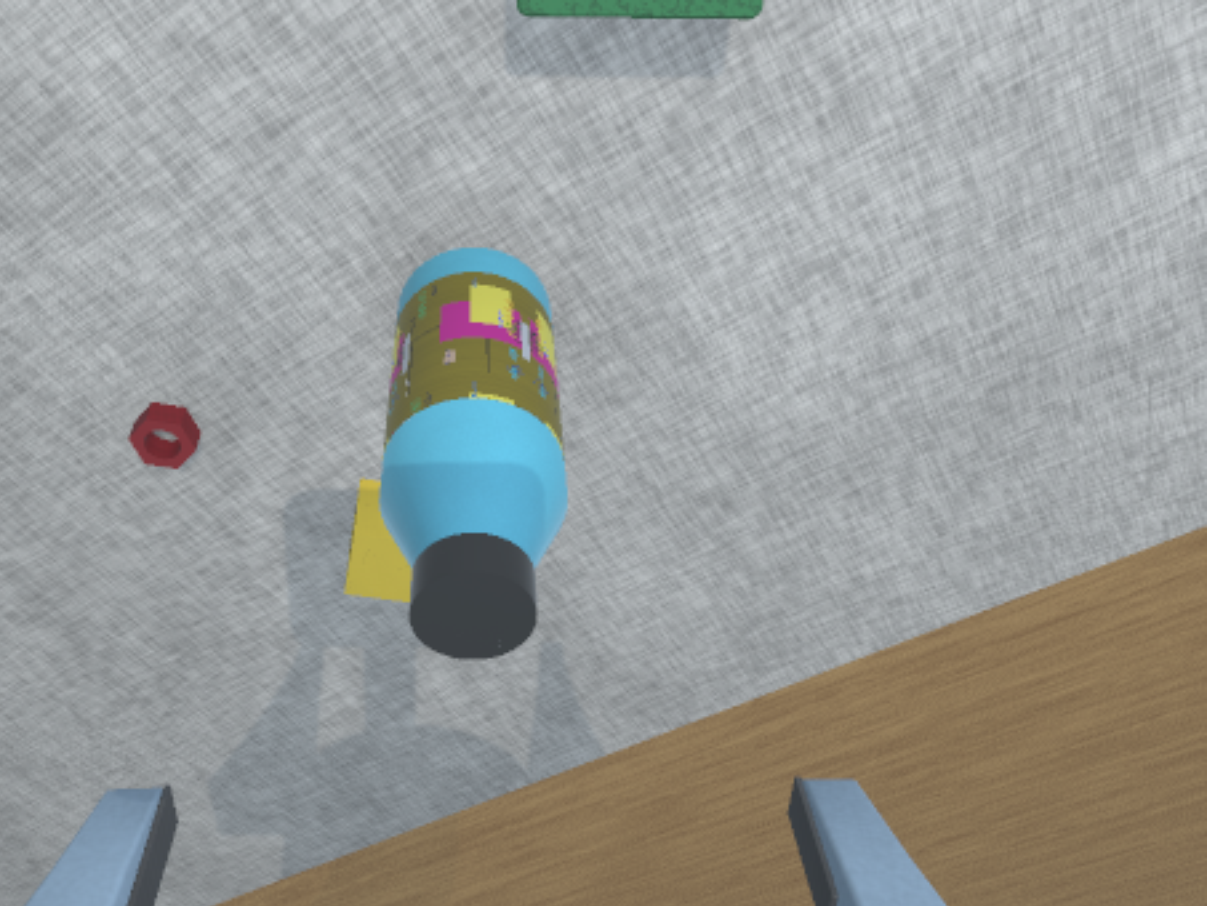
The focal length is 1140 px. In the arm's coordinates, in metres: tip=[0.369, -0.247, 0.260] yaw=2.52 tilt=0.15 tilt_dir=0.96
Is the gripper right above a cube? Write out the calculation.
Cube: pixel (374, 552)
Going straight down, the gripper lands at: (480, 35)
Gap right in the image ≈ -0.037 m
Gap up in the image ≈ -0.163 m
Image right, in the arm's axes = (cos(yaw), sin(yaw)) = (cos(2.52), sin(2.52)) = (-0.813, 0.582)
Image up, in the arm's axes = (-sin(yaw), cos(yaw)) = (-0.582, -0.813)
Move = gap right × image right + gap up × image up = -0.037 × (-0.813, 0.582) + (-0.163) × (-0.582, -0.813) = (0.125, 0.111) m
Target = tip + move = (0.369, -0.247) + (0.125, 0.111) = (0.494, -0.136) m
Length of the move = √(0.125² + 0.111²) = 0.167 m
Lined up (within 0.02 m)? 0.167 ≥ 0.02, so no
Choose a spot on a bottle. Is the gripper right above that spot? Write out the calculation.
Bottle: pixel (472, 449)
Going straight down, the gripper lands at: (480, 35)
Gap right in the image ≈ -0.002 m
Gap up in the image ≈ -0.066 m
Image right, in the arm's axes = (cos(yaw), sin(yaw)) = (cos(2.52), sin(2.52)) = (-0.813, 0.582)
Image up, in the arm's axes = (-sin(yaw), cos(yaw)) = (-0.582, -0.813)
Move = gap right × image right + gap up × image up = -0.002 × (-0.813, 0.582) + (-0.066) × (-0.582, -0.813) = (0.040, 0.052) m
Target = tip + move = (0.369, -0.247) + (0.040, 0.052) = (0.409, -0.195) m
Length of the move = √(0.040² + 0.052²) = 0.066 m
Lined up (within 0.02 m)? 0.066 ≥ 0.02, so no
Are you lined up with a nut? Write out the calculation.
Nut: pixel (158, 446)
Going straight down, the gripper lands at: (480, 35)
Gap right in the image ≈ -0.111 m
Gap up in the image ≈ -0.136 m
Image right, in the arm's axes = (cos(yaw), sin(yaw)) = (cos(2.52), sin(2.52)) = (-0.813, 0.582)
Image up, in the arm's axes = (-sin(yaw), cos(yaw)) = (-0.582, -0.813)
Move = gap right × image right + gap up × image up = -0.111 × (-0.813, 0.582) + (-0.136) × (-0.582, -0.813) = (0.169, 0.046) m
Target = tip + move = (0.369, -0.247) + (0.169, 0.046) = (0.538, -0.201) m
Length of the move = √(0.169² + 0.046²) = 0.175 m
Lined up (within 0.02 m)? 0.175 ≥ 0.02, so no
